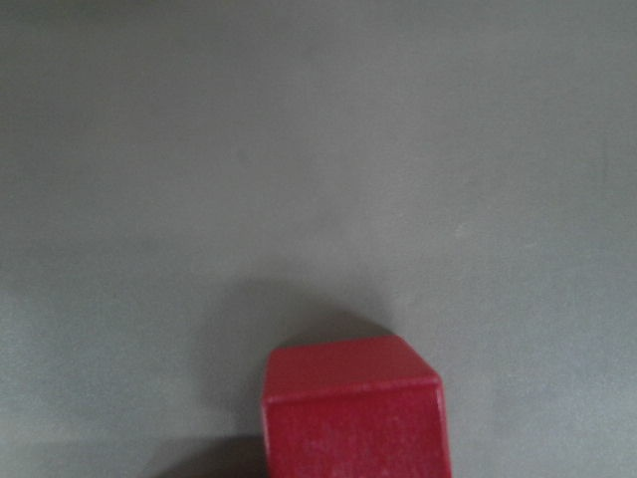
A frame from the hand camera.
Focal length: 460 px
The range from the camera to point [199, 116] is 16.7 cm.
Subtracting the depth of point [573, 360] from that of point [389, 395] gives -5.4 cm.
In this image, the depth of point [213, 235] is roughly 16.9 cm.
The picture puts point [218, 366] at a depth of 17.1 cm.
